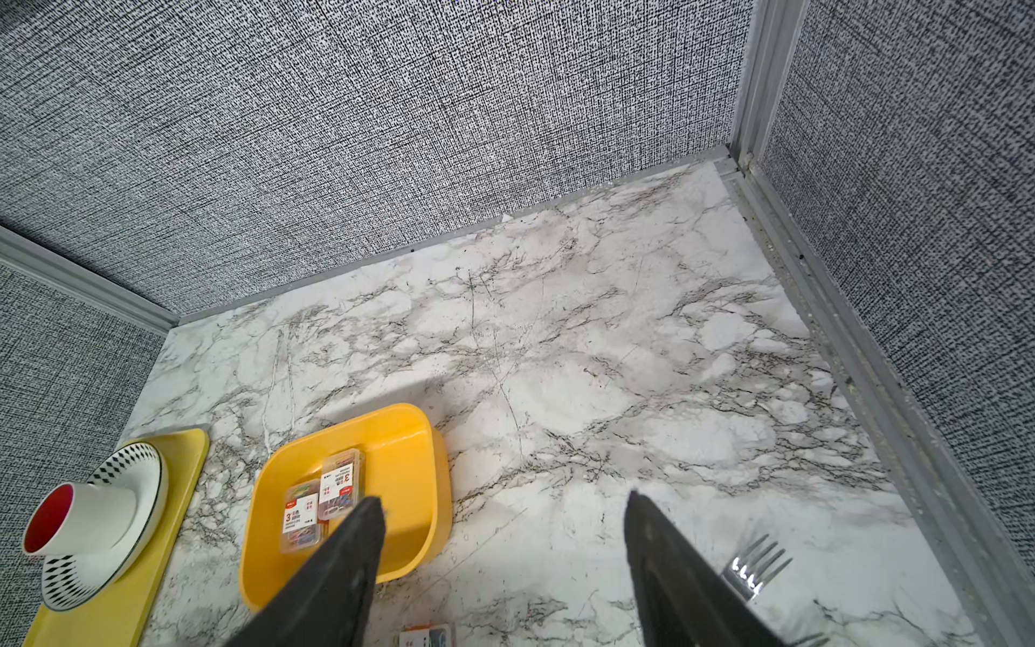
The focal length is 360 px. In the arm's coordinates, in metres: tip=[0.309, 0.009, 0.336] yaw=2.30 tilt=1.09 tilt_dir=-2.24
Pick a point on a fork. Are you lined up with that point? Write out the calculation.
Fork: at (745, 576)
Where the gripper would land if lowered vertically: (607, 563)
Error right in the picture ≈ 0.117 m
Error up in the picture ≈ -0.008 m
Picture right, in the arm's axes = (cos(yaw), sin(yaw)) = (cos(2.30), sin(2.30)) = (-0.666, 0.746)
Picture up, in the arm's axes = (-sin(yaw), cos(yaw)) = (-0.746, -0.666)
Move = error right × picture right + error up × picture up = 0.117 × (-0.666, 0.746) + (-0.008) × (-0.746, -0.666) = (-0.072, 0.093) m
New position = tip + move = (0.309, 0.009) + (-0.072, 0.093) = (0.237, 0.102) m
Length of the move = √((-0.072)² + 0.093²) = 0.118 m
Lined up (within 0.02 m)? 0.118 ≥ 0.02, so no
